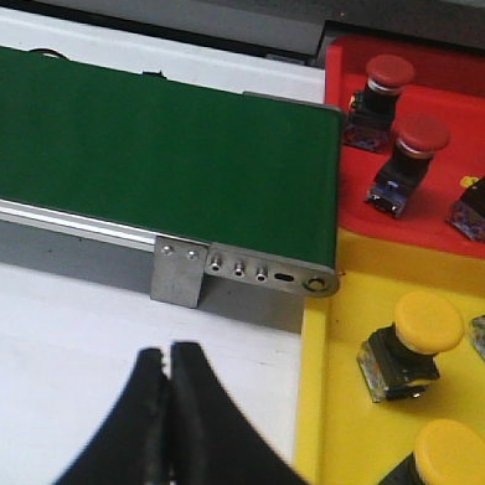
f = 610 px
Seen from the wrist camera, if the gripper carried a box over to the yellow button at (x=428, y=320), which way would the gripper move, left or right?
right
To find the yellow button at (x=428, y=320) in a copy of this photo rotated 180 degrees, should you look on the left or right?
left
